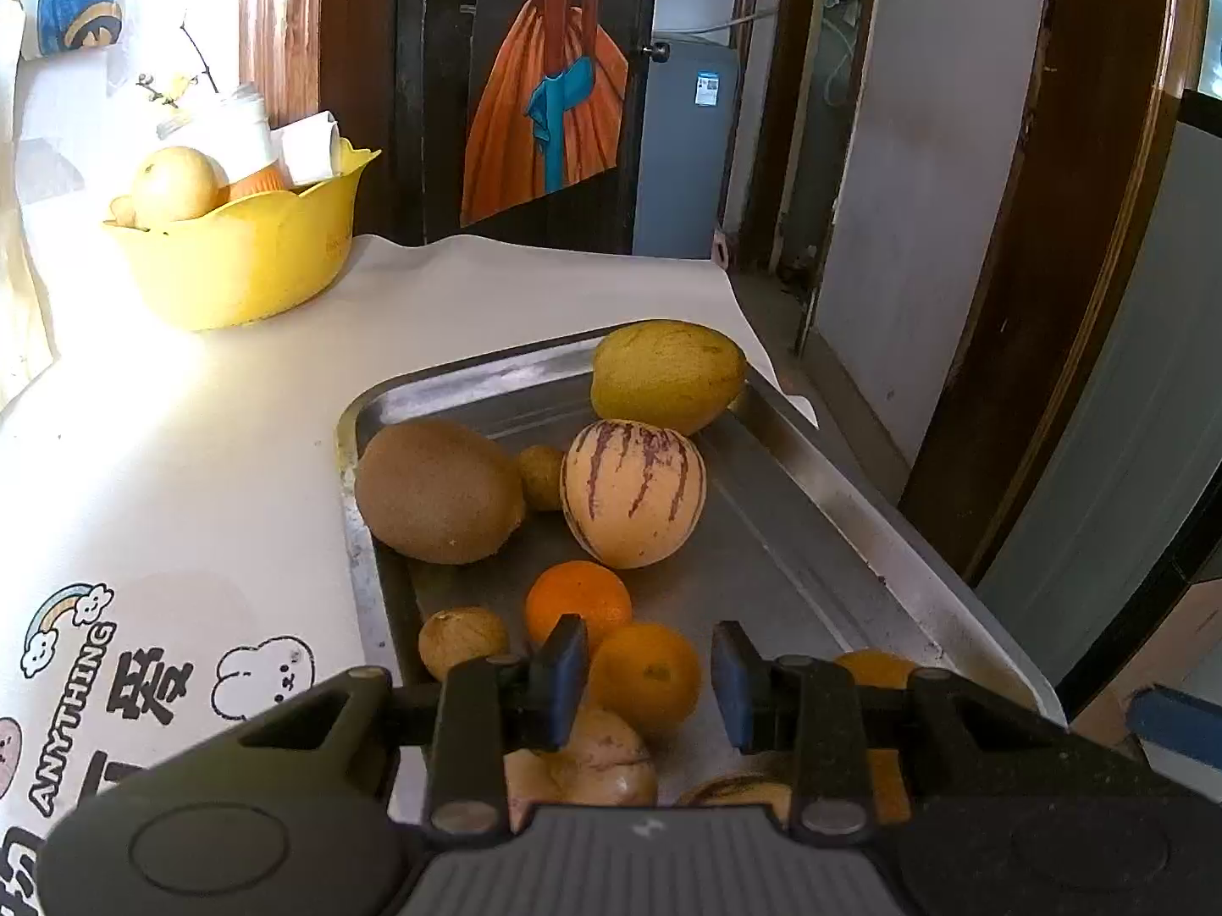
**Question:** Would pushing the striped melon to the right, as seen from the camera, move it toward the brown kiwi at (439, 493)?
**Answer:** no

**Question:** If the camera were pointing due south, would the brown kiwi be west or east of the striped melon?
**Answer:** east

